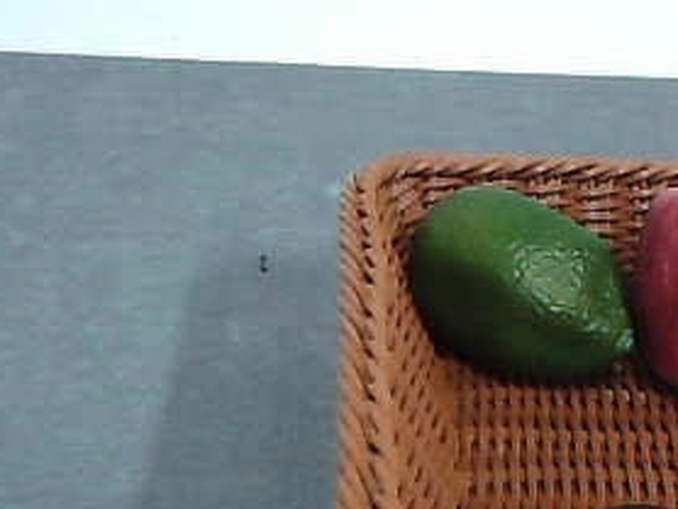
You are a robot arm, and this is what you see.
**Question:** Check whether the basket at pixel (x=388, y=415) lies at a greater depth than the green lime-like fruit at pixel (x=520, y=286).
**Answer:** No.

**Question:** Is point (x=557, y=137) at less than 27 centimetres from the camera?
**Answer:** No.

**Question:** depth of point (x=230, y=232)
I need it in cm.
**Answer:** 50.6

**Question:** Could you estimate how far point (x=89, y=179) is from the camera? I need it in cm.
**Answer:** 55.6

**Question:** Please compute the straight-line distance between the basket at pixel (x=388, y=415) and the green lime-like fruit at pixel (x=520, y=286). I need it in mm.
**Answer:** 102

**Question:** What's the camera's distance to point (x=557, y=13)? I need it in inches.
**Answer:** 27.9

